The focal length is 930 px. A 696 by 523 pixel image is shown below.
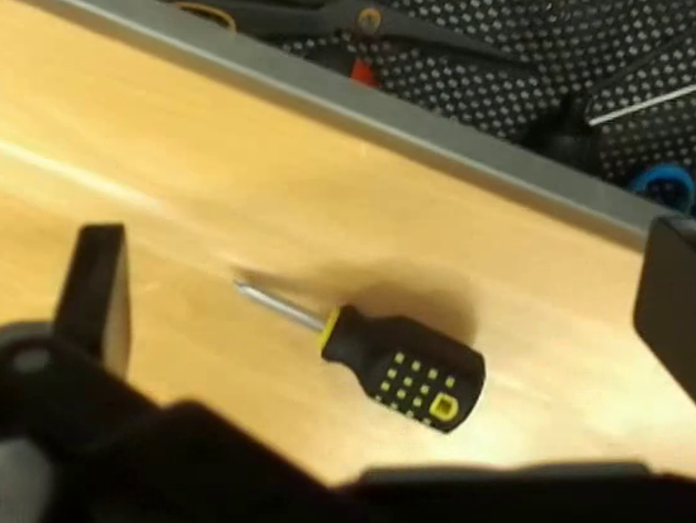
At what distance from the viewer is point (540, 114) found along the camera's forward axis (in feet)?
1.514

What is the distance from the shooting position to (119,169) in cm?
33.9

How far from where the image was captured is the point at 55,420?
9.8cm

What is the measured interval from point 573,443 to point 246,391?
0.134m

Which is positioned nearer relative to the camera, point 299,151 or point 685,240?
point 685,240

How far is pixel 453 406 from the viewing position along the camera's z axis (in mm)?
341

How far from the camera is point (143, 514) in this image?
8.5 centimetres

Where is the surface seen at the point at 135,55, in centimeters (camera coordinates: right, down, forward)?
(-7.5, -7.2, 31.8)

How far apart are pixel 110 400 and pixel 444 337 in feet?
0.849

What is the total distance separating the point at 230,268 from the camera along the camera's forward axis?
357 millimetres

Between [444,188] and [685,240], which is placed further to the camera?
[444,188]

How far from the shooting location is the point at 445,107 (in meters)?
0.462

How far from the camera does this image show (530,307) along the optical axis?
0.361 metres

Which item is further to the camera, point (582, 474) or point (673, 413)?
point (673, 413)

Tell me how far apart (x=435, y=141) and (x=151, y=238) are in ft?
0.374

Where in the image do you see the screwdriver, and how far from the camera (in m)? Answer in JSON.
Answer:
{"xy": [411, 364], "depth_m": 0.339}

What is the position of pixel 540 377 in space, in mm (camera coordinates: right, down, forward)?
(74, 45, 376)

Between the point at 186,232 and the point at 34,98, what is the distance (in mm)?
75
